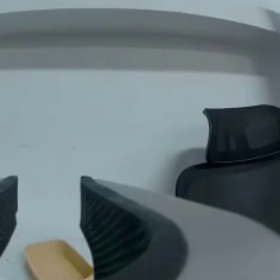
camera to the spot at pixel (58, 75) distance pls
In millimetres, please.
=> 555 millimetres
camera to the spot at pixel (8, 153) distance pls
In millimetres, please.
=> 505 millimetres
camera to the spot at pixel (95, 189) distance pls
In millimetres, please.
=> 103 millimetres
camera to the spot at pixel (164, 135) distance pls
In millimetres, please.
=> 701 millimetres
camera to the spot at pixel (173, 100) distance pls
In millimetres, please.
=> 714 millimetres
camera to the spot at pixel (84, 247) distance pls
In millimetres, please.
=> 609 millimetres
